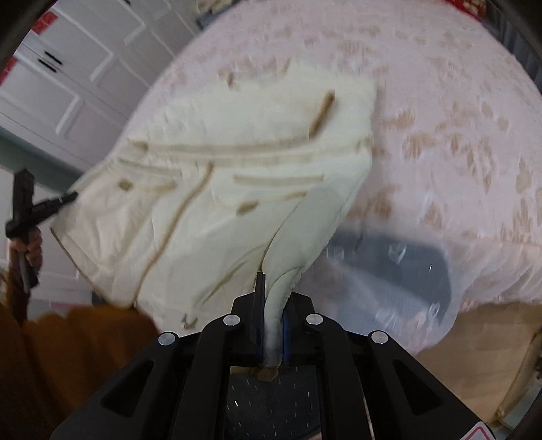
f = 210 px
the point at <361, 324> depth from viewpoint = 23.0 centimetres
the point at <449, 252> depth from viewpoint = 21.2 centimetres
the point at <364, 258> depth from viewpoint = 25.4 centimetres
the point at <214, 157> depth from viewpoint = 29.1 centimetres
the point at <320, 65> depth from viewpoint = 35.9 centimetres
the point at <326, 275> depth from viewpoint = 26.6 centimetres
